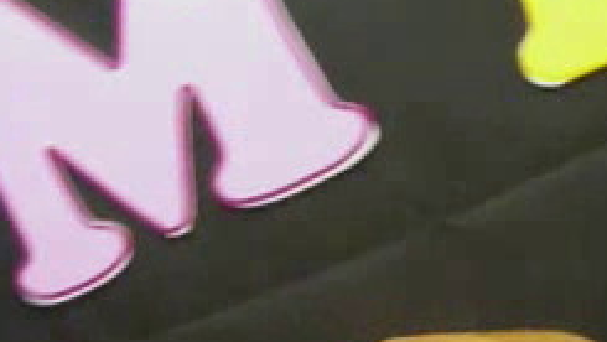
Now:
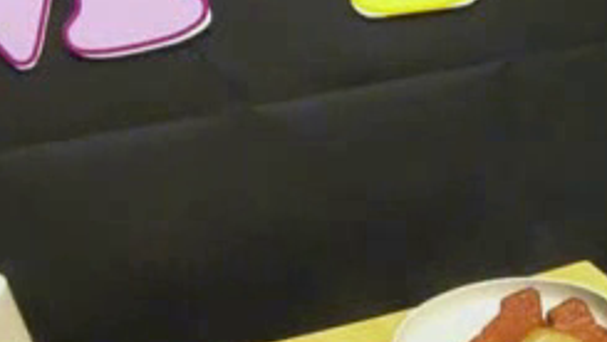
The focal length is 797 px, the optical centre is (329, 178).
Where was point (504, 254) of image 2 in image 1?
out of view
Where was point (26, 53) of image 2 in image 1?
[175, 217]
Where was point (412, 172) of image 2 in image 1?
out of view
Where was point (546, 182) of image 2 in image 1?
out of view
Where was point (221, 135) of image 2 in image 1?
[425, 254]
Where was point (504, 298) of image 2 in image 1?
out of view
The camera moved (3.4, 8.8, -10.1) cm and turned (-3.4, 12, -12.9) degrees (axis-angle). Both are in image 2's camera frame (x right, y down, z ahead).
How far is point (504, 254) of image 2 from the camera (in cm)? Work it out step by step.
In image 1: out of view, so can't triangulate
Depth by eye ≈ 96.0 cm
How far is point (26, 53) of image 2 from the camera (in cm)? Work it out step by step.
In image 1: (175, 217)
Lens distortion: too large to triangulate
Depth by eye ≈ 74.5 cm
